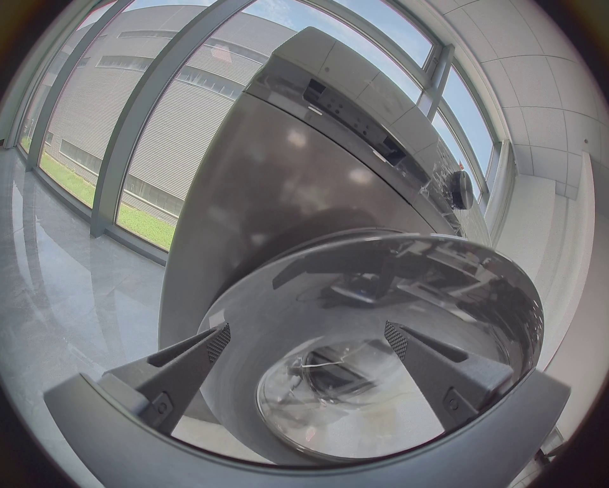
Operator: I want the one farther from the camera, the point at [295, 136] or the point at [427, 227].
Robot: point at [427, 227]
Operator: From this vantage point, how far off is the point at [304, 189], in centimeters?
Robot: 14.7
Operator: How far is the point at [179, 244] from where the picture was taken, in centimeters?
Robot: 13.9
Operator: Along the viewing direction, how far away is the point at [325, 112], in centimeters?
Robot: 12.6
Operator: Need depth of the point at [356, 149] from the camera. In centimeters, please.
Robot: 14.2
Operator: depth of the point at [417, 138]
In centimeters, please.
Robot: 14.5
